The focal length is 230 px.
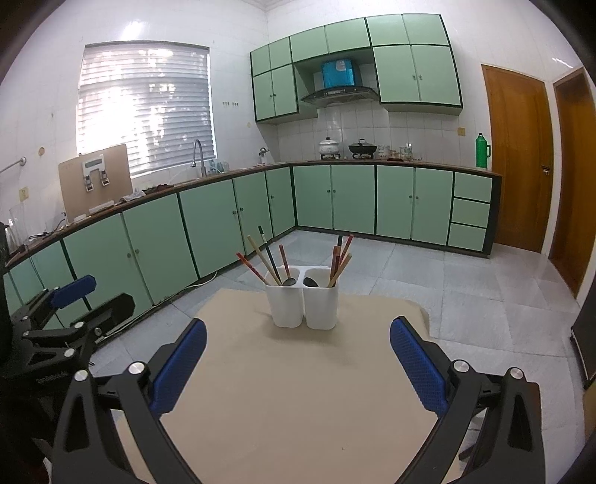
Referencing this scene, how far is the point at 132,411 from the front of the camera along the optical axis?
45 millimetres

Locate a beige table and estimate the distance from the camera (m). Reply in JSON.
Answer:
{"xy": [298, 391], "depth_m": 0.339}

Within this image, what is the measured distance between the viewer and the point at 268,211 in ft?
7.20

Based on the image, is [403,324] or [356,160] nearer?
[403,324]

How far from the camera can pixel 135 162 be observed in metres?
1.45

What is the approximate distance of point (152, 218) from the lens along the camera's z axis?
4.079 ft

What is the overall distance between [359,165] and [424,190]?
654mm

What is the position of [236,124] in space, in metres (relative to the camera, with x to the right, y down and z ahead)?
(-0.715, -1.477, 2.263)

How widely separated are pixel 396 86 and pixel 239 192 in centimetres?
173.3

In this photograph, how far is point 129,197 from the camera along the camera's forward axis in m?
1.15

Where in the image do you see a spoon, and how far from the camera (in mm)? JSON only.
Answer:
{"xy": [289, 280], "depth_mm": 434}

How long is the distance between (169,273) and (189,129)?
141.8cm

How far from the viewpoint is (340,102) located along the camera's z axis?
7.205 feet

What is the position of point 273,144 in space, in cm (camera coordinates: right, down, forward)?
(-34.0, -148.7, 285.7)

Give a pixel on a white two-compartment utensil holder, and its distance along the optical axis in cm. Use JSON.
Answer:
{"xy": [304, 303], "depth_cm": 46.5}

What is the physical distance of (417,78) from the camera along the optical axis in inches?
53.98

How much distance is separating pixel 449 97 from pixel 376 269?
66.10 inches

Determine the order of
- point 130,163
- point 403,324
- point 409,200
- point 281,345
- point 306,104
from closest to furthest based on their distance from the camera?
point 403,324
point 281,345
point 130,163
point 409,200
point 306,104

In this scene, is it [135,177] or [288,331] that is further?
[135,177]

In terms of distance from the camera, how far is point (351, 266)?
1.77 m
